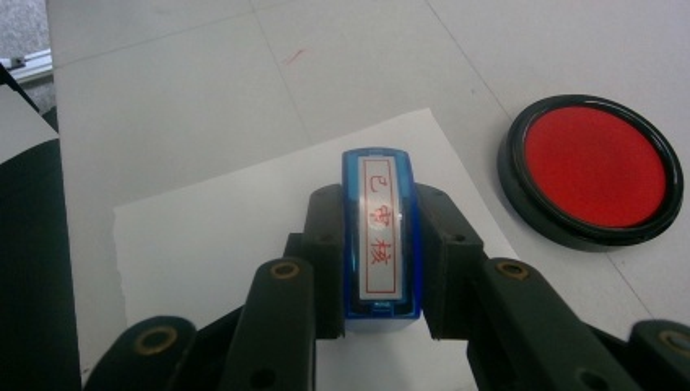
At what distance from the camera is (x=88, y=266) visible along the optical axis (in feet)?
0.46

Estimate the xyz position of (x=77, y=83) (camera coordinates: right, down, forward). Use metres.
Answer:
(-0.134, -0.055, 0.175)

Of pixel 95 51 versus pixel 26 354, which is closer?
pixel 26 354

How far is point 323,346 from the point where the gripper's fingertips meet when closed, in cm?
5.3

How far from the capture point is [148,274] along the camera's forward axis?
0.453ft

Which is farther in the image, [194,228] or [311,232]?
[194,228]

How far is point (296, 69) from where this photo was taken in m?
0.18

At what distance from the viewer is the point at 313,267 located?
0.07 meters

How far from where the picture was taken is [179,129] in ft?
0.54

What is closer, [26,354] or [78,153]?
[26,354]

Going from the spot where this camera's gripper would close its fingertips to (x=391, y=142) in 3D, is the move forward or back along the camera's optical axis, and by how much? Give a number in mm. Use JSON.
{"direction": "forward", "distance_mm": 49}

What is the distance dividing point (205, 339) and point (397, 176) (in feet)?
0.19

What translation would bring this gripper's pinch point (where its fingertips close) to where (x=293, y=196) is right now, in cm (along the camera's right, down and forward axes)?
(-3.0, -0.6, 3.9)

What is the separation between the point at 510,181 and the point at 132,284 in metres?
0.16

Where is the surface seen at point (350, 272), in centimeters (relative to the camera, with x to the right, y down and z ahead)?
(0.2, 1.9, 8.8)

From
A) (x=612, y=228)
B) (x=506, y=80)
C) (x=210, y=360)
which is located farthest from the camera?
(x=506, y=80)

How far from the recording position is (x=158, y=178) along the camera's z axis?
0.509 feet

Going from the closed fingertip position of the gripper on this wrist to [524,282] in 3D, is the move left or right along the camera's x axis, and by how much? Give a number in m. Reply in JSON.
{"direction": "right", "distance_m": 0.025}

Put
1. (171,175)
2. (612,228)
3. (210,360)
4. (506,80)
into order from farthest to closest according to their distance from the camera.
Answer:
(506,80) > (171,175) > (612,228) > (210,360)

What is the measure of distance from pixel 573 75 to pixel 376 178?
146 millimetres

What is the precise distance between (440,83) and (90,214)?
0.556 ft

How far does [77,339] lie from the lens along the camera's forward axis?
0.444 feet

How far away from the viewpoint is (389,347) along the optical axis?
0.418ft

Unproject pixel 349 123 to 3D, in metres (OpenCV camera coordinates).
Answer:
(0.002, -0.034, 0.166)

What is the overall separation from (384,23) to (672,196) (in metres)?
0.15

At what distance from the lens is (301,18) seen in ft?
0.63

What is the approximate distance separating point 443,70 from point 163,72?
0.14 metres
